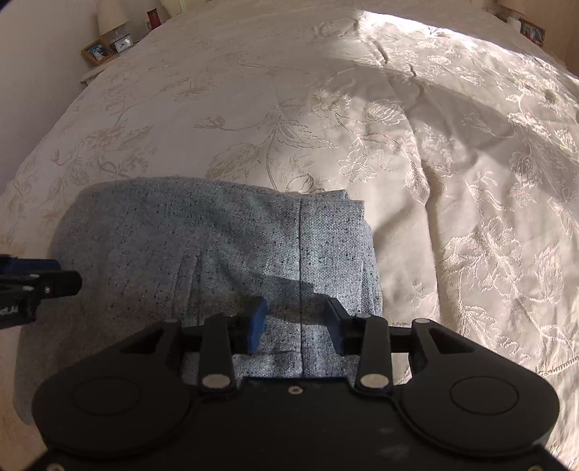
Estimate the camera's range to pixel (203, 146). (Unit: centimeters) Number only. Answer: 27.5
What's the distance between pixel (127, 175) and pixel (478, 162), in centimeters? Number only. Answer: 39.5
What's the distance to pixel (164, 100) from the camera position, in centimeters? Number only. Answer: 36.1
I want to know how far pixel (136, 206) is from pixel (203, 146). (Unit: centimeters) Number only. Answer: 13.3
